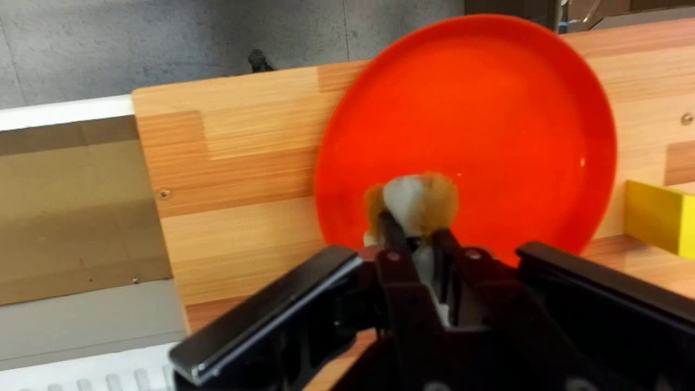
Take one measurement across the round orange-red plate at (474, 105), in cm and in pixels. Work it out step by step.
Physical span ≈ 16.7 cm
Opposite edges: (330, 121), (615, 151)
Span in the image = √((615 - 330)² + (151 - 121)²) = 287 px
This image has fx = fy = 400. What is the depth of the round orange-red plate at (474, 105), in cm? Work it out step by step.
Depth = focal length · physical span / span in the image = 400 · 16.7 / 287 = 23.3 cm
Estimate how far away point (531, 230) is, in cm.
25.9
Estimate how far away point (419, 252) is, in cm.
15.9
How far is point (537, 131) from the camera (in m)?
0.247
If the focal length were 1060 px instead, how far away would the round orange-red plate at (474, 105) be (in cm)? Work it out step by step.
Depth = focal length · physical span / span in the image = 1060 · 16.7 / 287 = 61.7 cm
